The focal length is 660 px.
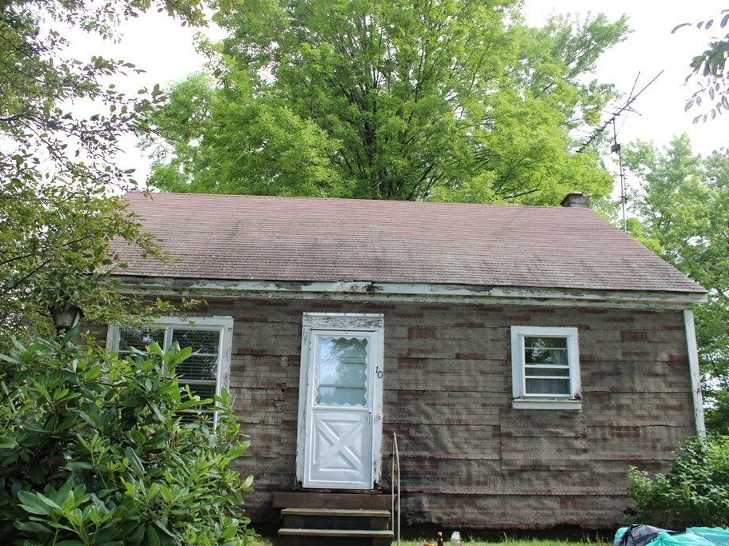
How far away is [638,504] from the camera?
28.0 feet

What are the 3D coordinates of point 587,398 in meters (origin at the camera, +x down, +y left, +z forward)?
(1.69, -3.01, 8.98)

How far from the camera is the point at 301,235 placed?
34.3ft

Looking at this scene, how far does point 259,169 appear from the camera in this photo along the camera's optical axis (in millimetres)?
18660

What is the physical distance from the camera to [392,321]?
8948 millimetres

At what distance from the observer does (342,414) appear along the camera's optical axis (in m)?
8.64

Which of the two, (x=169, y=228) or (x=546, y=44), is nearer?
(x=169, y=228)

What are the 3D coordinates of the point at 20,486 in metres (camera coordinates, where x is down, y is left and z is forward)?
(0.90, 1.45, 2.76)

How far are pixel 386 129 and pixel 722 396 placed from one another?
13.9 metres

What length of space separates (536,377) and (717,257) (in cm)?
1934

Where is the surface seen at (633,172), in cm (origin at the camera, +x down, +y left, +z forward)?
(-455, -1213, 3011)

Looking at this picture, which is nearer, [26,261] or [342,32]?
[26,261]

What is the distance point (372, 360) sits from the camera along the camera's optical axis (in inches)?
347

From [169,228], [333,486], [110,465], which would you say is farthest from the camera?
[169,228]

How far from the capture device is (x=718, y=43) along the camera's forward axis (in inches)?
232

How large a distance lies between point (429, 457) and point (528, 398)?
1.53 meters

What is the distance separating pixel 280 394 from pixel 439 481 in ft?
7.72

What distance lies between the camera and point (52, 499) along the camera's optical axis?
2568mm

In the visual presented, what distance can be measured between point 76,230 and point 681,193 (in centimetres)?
2702

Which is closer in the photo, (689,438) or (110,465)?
(110,465)

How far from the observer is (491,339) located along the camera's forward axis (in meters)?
9.00

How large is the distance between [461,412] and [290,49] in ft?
48.4

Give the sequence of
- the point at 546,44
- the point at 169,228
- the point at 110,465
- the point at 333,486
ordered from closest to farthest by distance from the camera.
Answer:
the point at 110,465
the point at 333,486
the point at 169,228
the point at 546,44
